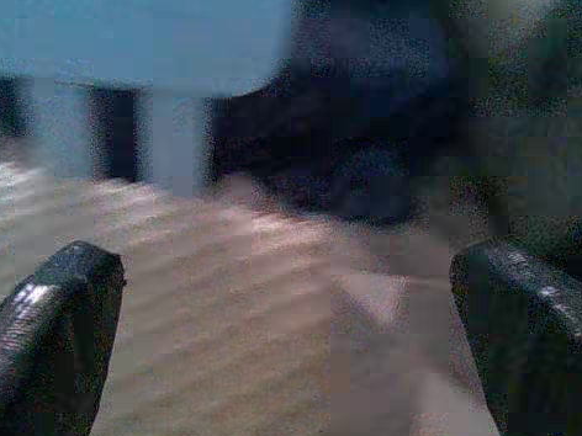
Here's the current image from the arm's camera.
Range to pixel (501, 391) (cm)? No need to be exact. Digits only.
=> 9
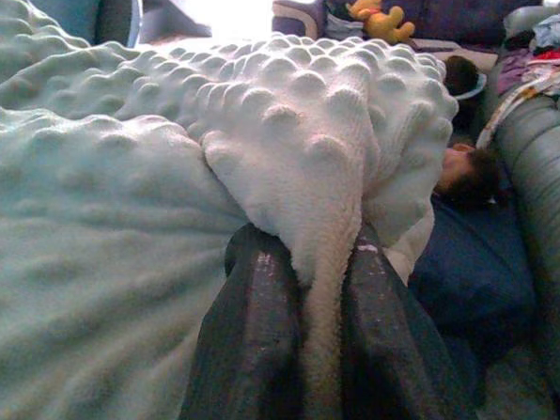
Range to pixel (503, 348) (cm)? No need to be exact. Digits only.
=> 88
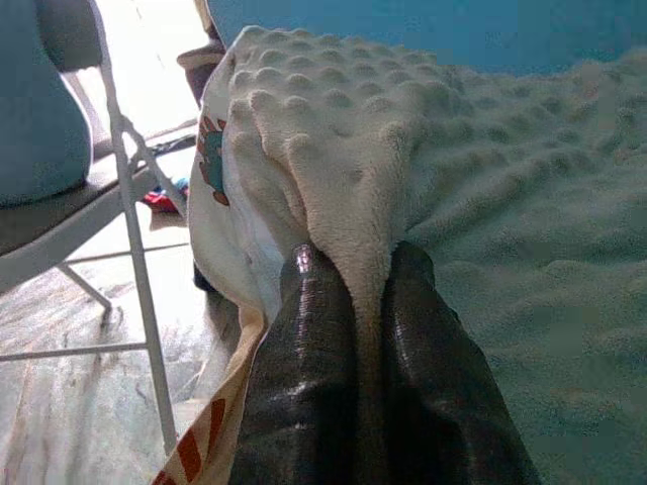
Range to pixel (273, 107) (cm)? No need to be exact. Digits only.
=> 13
